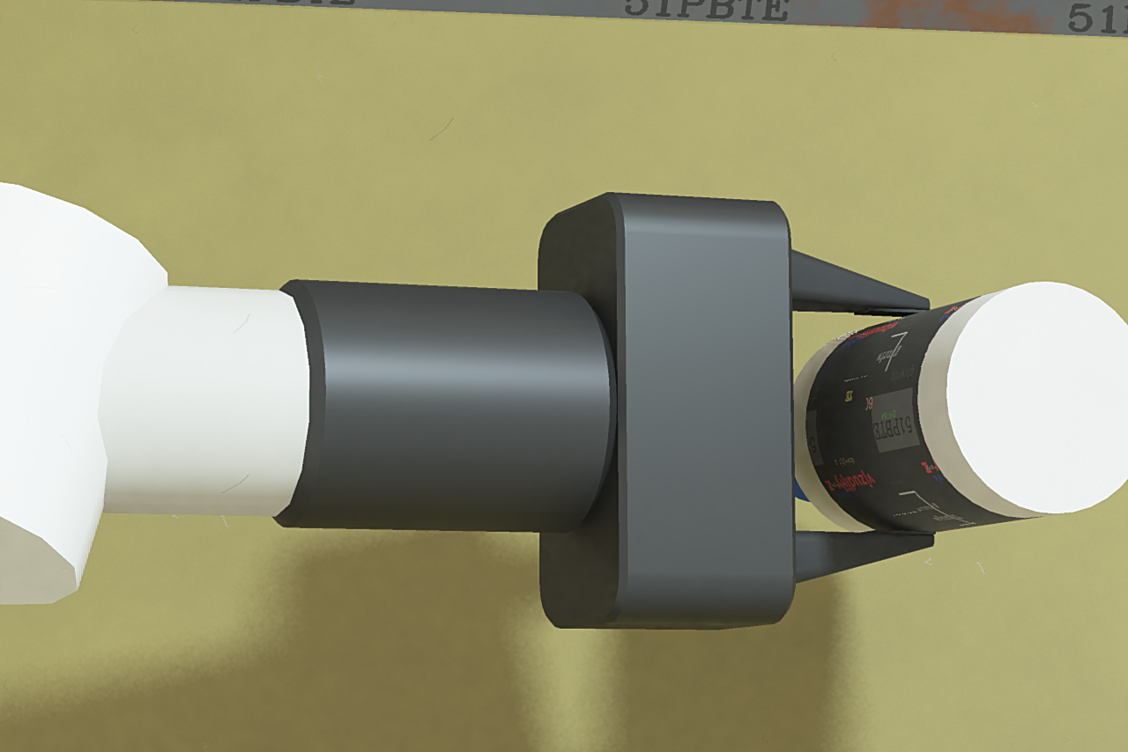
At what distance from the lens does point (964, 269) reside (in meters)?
1.022

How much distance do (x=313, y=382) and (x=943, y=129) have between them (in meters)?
0.297

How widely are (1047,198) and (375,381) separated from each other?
28.8 cm

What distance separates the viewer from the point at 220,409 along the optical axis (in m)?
0.802

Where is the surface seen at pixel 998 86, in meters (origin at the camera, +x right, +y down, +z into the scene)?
(0.127, -0.085, 1.047)

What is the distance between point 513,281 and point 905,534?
198mm

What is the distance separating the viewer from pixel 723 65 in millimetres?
1062

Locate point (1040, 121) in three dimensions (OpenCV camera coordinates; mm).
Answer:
(139, -74, 1040)

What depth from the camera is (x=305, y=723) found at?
38.85 inches

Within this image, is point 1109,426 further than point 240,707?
No

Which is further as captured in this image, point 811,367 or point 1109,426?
point 811,367

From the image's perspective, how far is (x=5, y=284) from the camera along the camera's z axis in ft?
2.571

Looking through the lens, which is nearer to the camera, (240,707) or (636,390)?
(636,390)

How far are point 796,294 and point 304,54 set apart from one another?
0.859ft

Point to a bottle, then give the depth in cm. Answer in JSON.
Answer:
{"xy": [967, 414], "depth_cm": 82.4}

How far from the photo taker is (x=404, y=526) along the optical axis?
83.6 centimetres

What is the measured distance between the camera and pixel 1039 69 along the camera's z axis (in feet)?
3.438

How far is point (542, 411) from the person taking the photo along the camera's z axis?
0.826 metres
